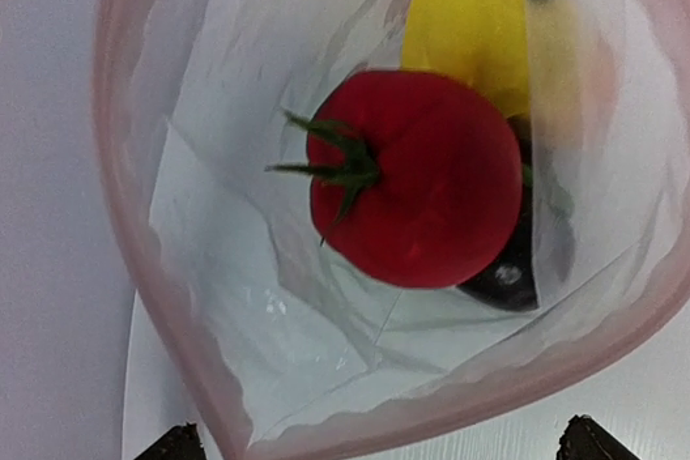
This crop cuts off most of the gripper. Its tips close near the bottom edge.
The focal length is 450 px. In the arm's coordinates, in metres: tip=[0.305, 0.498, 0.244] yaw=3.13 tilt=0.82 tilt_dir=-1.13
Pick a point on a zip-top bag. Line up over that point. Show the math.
Zip-top bag: at (275, 356)
Where the gripper would land: (524, 372)
Error right in the picture ≈ -0.228 m
Error up in the picture ≈ 0.015 m
Picture right, in the arm's axes = (cos(yaw), sin(yaw)) = (cos(3.13), sin(3.13)) = (-1.000, 0.012)
Picture up, in the arm's axes = (-sin(yaw), cos(yaw)) = (-0.012, -1.000)
Move = error right * picture right + error up * picture up = -0.228 * (-1.000, 0.012) + 0.015 * (-0.012, -1.000) = (0.228, -0.018) m
Target = tip + move = (0.305, 0.498) + (0.228, -0.018) = (0.533, 0.480) m
Length of the move = sqrt(0.228^2 + (-0.018)^2) = 0.229 m
Lined up before moving (within 0.02 m)? 0.229 >= 0.02, so no
